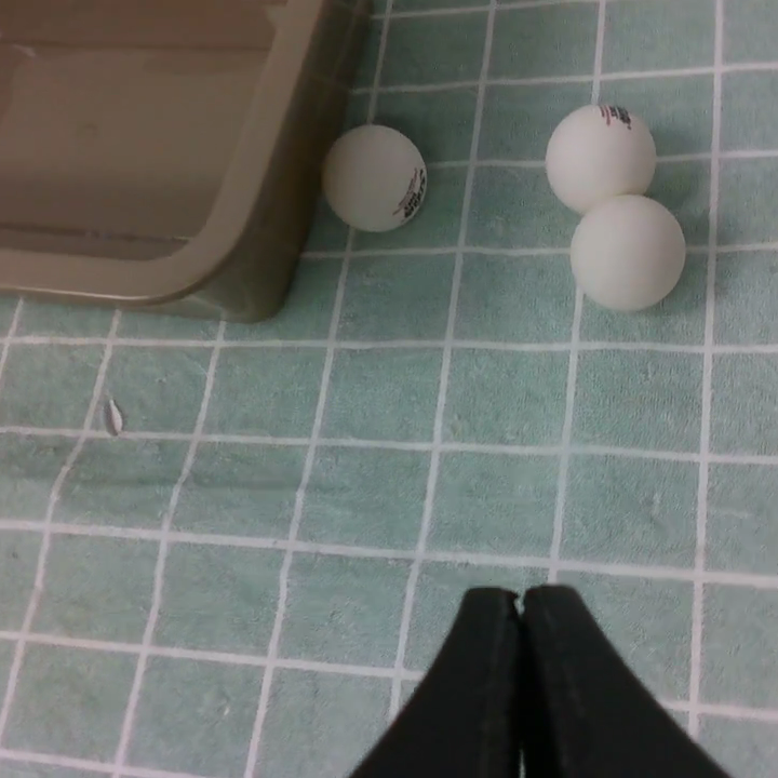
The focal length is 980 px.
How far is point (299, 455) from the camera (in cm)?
37.1
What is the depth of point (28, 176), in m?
0.453
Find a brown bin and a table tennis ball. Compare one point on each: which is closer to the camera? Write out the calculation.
Brown bin: pixel (40, 147), depth ≈ 45.8 cm
Table tennis ball: pixel (372, 171), depth ≈ 37.2 cm
Depths: 37.2 < 45.8
Closer to the camera: table tennis ball
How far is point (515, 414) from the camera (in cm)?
35.7
